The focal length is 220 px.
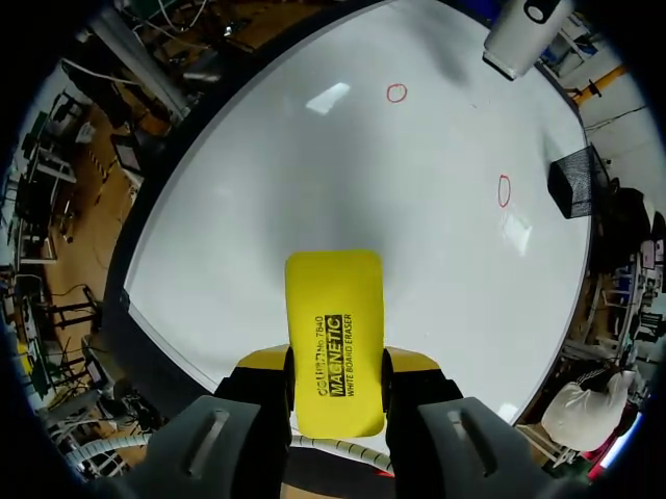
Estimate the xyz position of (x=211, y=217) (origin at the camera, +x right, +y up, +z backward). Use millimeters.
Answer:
(-118, 34, -179)

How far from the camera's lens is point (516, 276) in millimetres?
190

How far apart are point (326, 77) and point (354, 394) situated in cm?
28.3

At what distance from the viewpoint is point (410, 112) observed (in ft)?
0.62

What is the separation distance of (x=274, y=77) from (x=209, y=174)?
137mm

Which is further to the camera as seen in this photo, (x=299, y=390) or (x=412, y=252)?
(x=412, y=252)

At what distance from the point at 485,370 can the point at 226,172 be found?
351mm

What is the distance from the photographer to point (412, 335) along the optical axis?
7.22 inches

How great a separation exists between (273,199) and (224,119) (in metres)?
0.12

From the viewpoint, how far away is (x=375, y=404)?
0.276ft

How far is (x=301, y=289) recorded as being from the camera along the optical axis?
0.10 meters

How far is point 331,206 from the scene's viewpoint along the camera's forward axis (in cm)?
18.3

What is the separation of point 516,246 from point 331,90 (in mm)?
270

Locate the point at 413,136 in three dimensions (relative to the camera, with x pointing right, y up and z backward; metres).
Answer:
(0.076, 0.118, -0.189)

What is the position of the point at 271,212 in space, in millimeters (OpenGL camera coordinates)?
(-58, 36, -181)

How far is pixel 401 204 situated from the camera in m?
0.19

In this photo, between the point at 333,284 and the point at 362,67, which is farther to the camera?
the point at 362,67

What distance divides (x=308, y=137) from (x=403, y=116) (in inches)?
3.99

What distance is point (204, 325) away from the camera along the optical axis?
0.17 metres

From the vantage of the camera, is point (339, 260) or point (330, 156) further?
point (330, 156)

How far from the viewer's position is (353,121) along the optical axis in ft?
0.61
